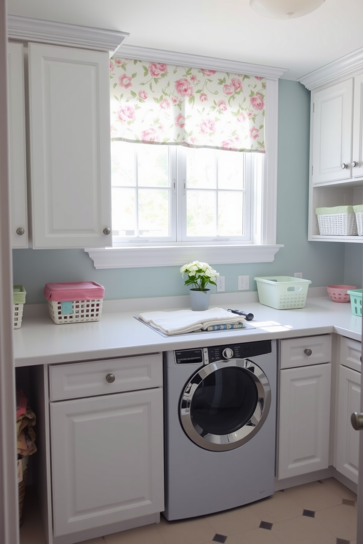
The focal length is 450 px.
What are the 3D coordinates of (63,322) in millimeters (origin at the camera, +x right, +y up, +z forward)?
(-590, -254, 2270)

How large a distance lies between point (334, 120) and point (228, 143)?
0.66m

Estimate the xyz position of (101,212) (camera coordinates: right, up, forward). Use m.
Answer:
(-0.39, 0.29, 2.19)

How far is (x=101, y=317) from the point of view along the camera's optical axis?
8.02 feet

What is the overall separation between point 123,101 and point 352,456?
2.19 metres

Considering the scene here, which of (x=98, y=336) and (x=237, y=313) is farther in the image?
(x=237, y=313)

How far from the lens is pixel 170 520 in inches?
80.5

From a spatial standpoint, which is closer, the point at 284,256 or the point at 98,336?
the point at 98,336

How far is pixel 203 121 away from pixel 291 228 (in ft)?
3.09

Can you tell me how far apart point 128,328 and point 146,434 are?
1.66ft

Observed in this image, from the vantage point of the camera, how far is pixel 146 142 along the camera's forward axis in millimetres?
2562

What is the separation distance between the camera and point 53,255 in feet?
8.03

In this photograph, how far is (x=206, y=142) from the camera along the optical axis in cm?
271

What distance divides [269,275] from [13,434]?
2.40 m

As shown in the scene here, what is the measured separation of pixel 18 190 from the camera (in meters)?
2.03

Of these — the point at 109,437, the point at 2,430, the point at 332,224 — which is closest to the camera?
the point at 2,430

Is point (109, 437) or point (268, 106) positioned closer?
point (109, 437)

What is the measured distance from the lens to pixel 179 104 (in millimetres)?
2615

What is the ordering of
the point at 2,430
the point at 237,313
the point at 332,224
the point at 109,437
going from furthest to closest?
the point at 332,224, the point at 237,313, the point at 109,437, the point at 2,430

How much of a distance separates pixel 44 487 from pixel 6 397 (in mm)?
1364

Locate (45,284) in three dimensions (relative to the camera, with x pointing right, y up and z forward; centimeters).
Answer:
(-73, -7, 244)

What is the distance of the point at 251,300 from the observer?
9.61 feet

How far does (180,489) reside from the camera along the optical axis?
2031mm
